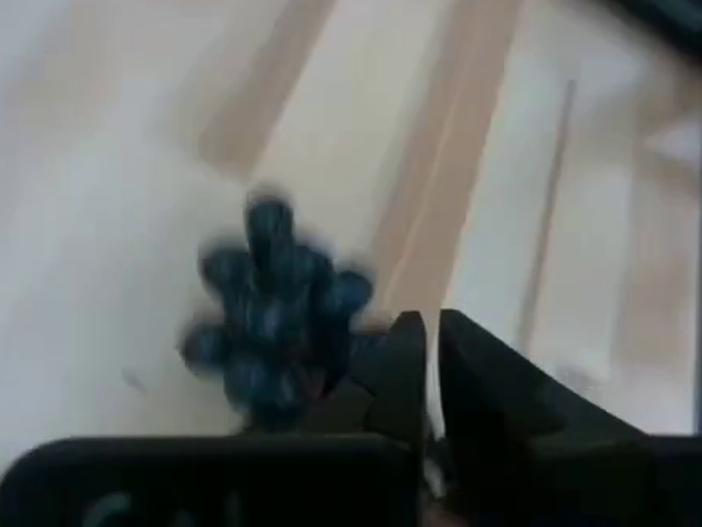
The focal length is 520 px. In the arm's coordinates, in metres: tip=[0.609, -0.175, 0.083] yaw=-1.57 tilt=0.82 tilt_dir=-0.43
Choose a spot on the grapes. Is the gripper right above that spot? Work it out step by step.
Grapes: at (265, 312)
Spot straight below the gripper: (319, 378)
Error right in the picture ≈ -0.026 m
Error up in the picture ≈ 0.013 m
Picture right, in the arm's axes = (cos(yaw), sin(yaw)) = (cos(-1.57), sin(-1.57)) = (0.001, -1.000)
Picture up, in the arm's axes = (-sin(yaw), cos(yaw)) = (1.000, 0.001)
Move = error right × picture right + error up × picture up = -0.026 × (0.001, -1.000) + 0.013 × (1.000, 0.001) = (0.013, 0.026) m
Goal = tip + move = (0.609, -0.175) + (0.013, 0.026) = (0.622, -0.149) m
Length of the move = √(0.013² + 0.026²) = 0.029 m
Lined up (within 0.02 m)? 0.029 ≥ 0.02, so no
